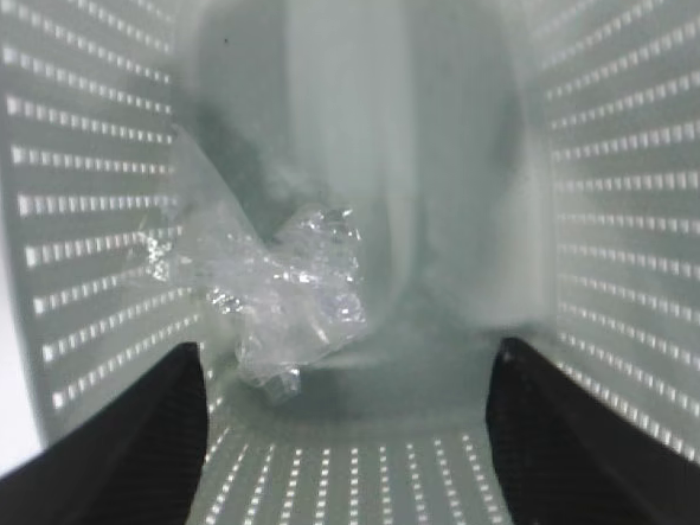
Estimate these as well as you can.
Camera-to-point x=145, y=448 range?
88 millimetres
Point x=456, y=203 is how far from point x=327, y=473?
105 millimetres
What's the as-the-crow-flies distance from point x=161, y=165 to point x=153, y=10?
51 millimetres
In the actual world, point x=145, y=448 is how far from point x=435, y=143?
152 millimetres
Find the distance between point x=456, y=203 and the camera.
210 millimetres
